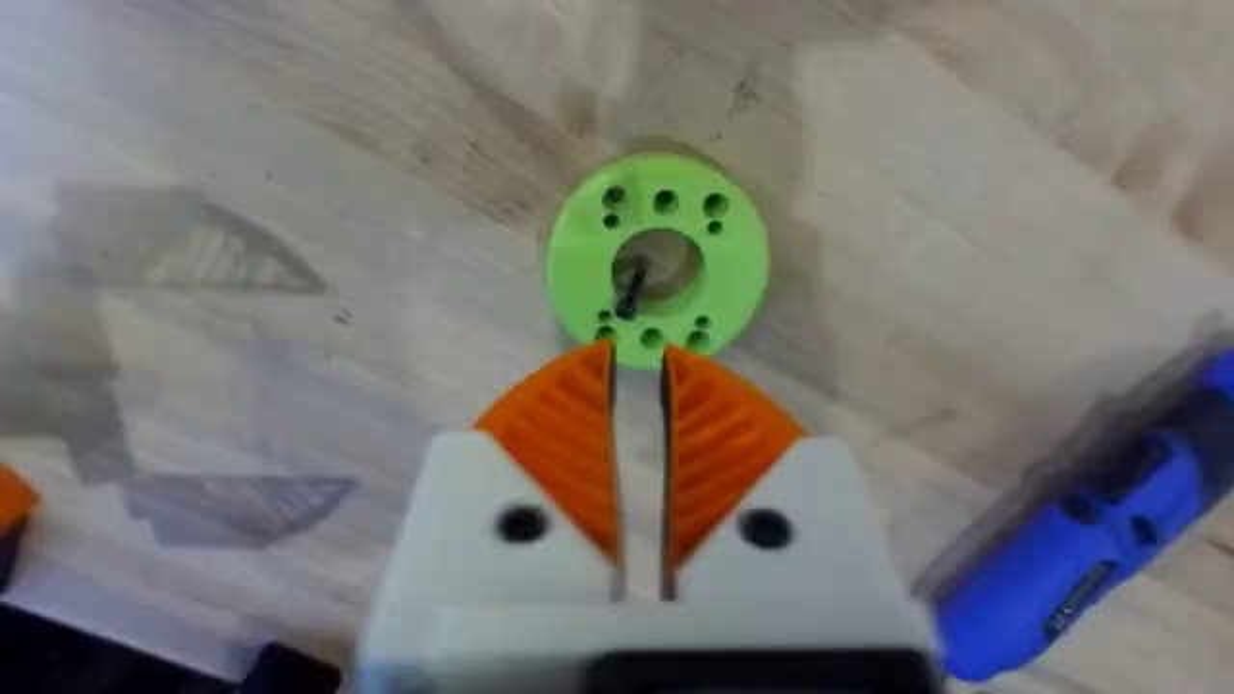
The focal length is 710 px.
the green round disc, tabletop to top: 0.02 m
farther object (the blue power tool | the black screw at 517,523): the blue power tool
